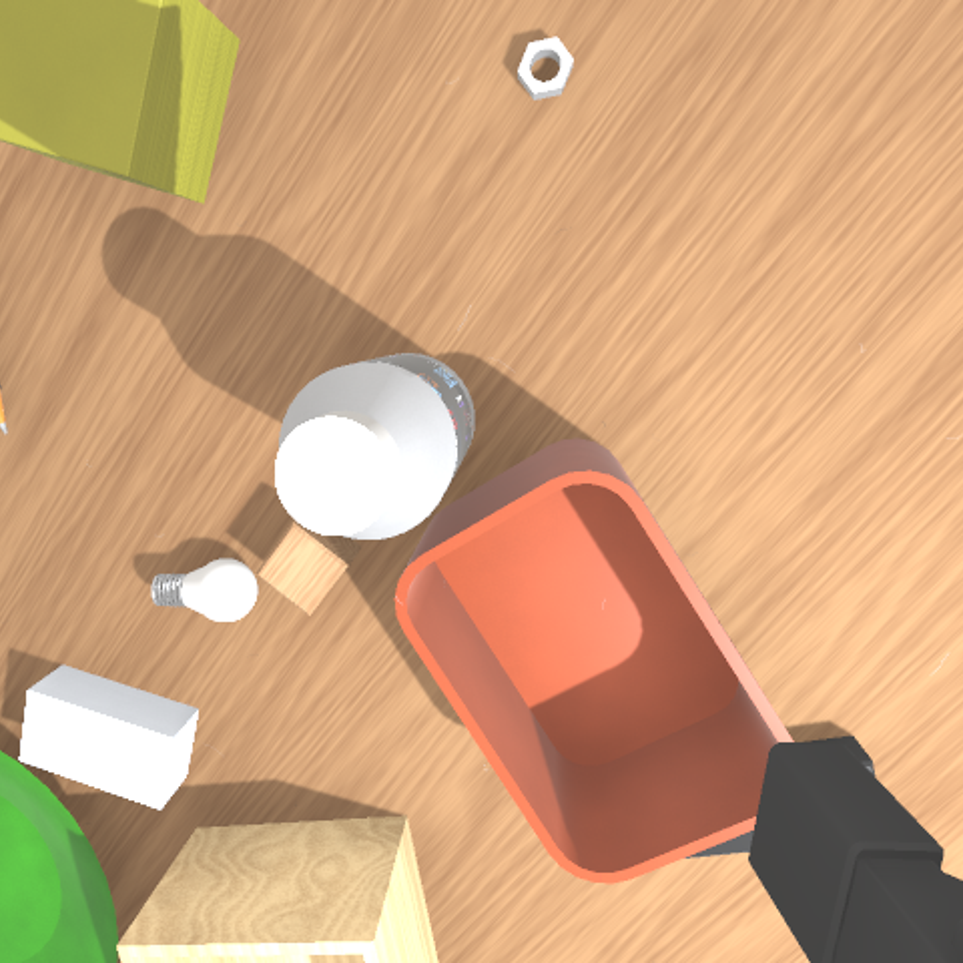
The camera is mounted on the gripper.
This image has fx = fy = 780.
**Are my fingertips within 0.1 m of the block at pixel (109, 735)?
Options: No | Yes**
No

**Which way is the bin at pixel (588, 665) from the fingertips, left or right, and how far?
Options: 0.08 m to the right | 0.08 m to the left**
0.08 m to the right

**What is the fingertip distance to the cube at pixel (107, 87)?
Options: 0.12 m | 0.03 m | 0.06 m | 0.23 m**
0.23 m

**What's the left-right separation from the fingertips to the bulb at pixel (209, 590)?
Options: 0.07 m to the right | 0.07 m to the left**
0.07 m to the left

